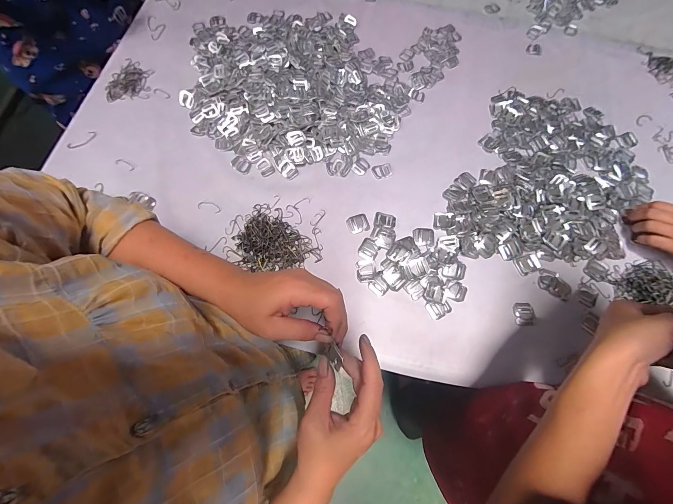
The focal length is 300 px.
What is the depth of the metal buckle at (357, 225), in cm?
49.6
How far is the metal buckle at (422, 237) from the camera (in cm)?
49.6
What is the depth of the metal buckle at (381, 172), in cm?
53.3
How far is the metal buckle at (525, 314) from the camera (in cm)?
46.2
